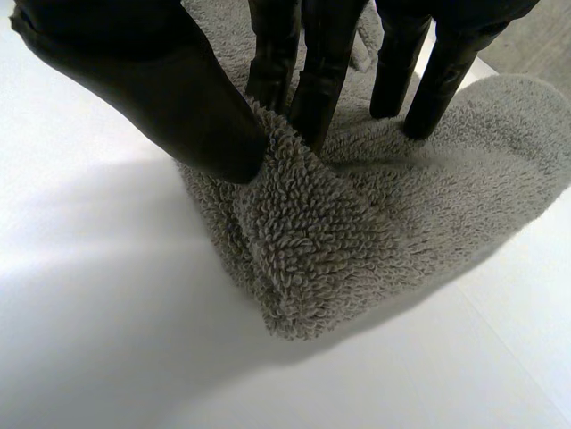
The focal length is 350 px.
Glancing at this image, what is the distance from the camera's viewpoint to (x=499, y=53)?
23.70 inches
